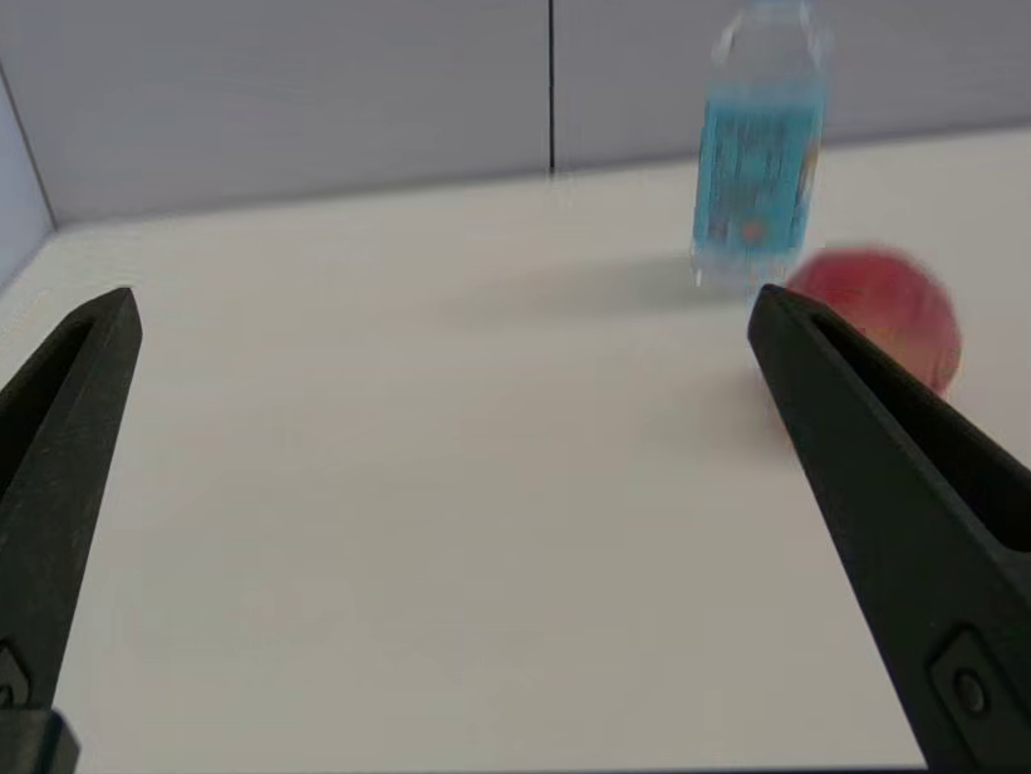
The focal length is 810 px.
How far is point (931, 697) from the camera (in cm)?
8.1
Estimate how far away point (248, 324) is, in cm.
49.0
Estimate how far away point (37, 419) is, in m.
0.094
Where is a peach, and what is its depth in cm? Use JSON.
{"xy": [885, 310], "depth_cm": 31.2}
